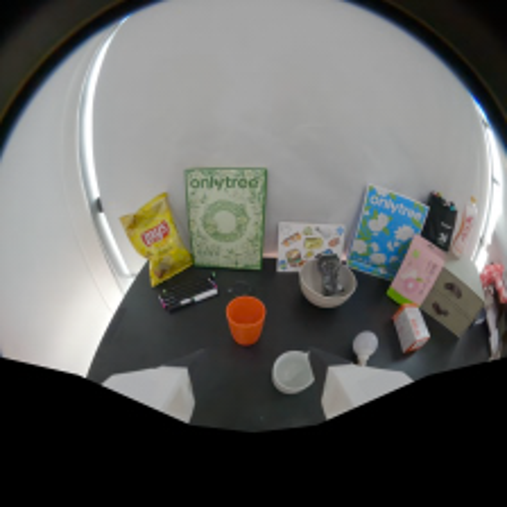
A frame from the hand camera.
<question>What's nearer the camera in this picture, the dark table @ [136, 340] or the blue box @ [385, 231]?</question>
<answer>dark table</answer>
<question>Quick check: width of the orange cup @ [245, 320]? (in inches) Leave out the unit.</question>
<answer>2.8</answer>
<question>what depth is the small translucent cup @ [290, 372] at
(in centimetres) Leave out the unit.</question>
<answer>32.4</answer>
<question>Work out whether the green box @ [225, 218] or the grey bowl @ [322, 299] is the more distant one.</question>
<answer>green box</answer>
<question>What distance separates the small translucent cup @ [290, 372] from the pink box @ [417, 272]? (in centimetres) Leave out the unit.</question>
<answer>43.4</answer>
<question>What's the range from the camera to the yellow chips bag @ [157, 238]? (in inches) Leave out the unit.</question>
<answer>19.4</answer>
